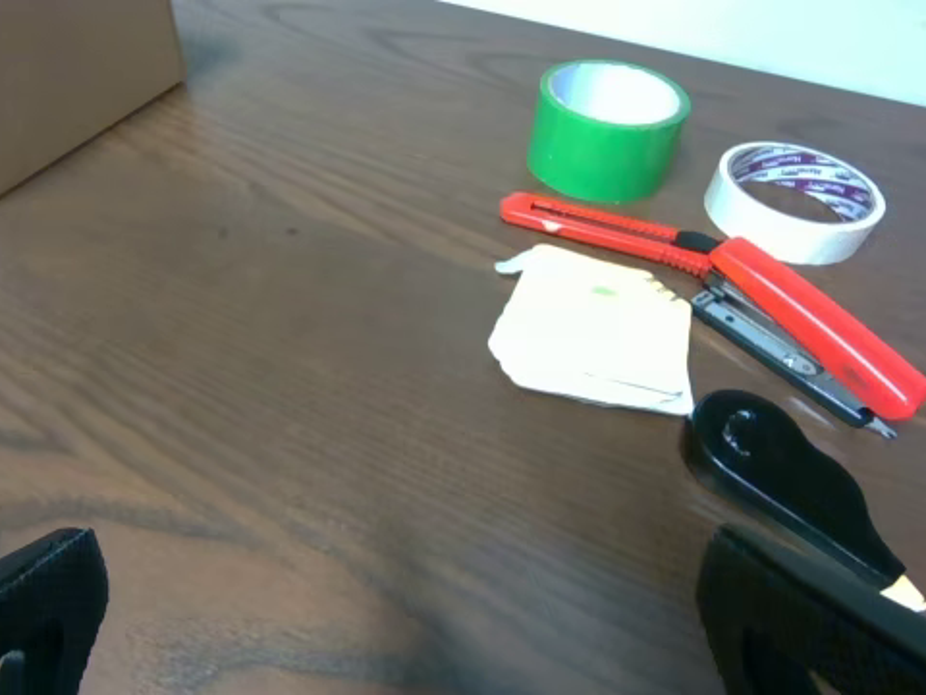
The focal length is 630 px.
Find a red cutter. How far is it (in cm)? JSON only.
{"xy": [761, 305], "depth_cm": 28.1}
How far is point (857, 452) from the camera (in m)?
0.263
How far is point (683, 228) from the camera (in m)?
0.363
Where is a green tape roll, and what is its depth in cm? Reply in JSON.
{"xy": [585, 126], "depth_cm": 34.8}
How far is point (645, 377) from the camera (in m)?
0.263
